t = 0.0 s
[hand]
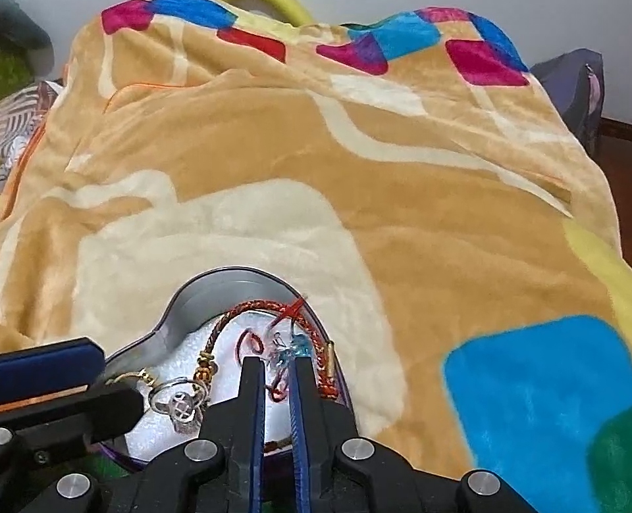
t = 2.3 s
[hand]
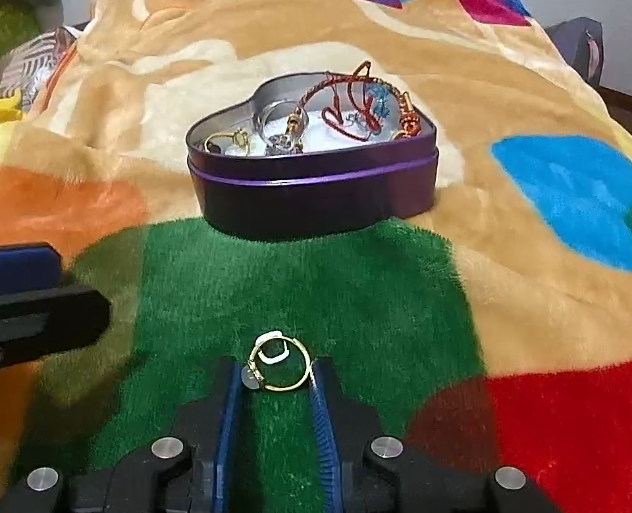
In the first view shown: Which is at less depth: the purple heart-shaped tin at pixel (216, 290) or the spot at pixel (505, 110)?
The purple heart-shaped tin at pixel (216, 290).
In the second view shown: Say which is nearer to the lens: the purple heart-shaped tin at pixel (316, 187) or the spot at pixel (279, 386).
The spot at pixel (279, 386).
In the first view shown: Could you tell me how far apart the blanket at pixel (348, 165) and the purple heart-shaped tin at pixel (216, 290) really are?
12.6 cm.
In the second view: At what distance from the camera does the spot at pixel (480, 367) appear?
11.4 cm.
